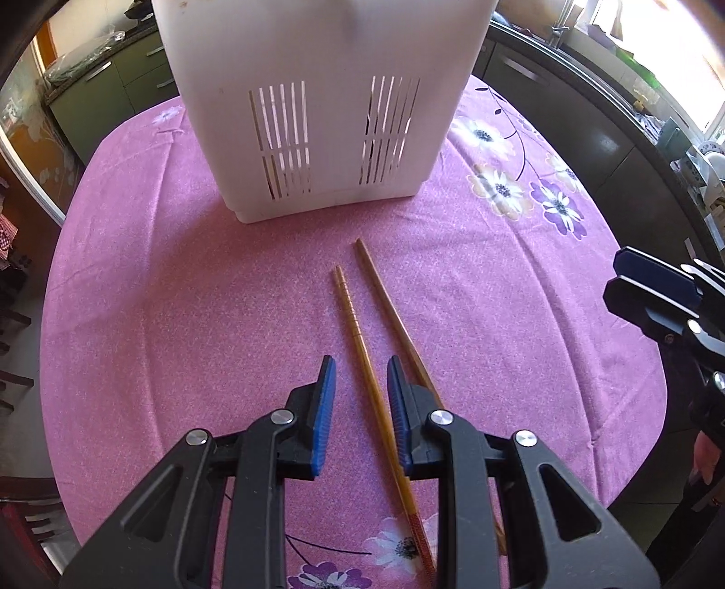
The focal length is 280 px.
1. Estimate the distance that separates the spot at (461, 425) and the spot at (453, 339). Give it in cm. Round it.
about 9 cm
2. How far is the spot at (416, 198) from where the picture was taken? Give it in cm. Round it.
about 19 cm
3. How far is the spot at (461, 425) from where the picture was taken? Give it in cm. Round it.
about 7 cm
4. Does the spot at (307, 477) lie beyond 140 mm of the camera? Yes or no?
no
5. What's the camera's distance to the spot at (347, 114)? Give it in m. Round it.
about 0.11 m
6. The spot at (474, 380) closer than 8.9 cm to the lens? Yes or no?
no
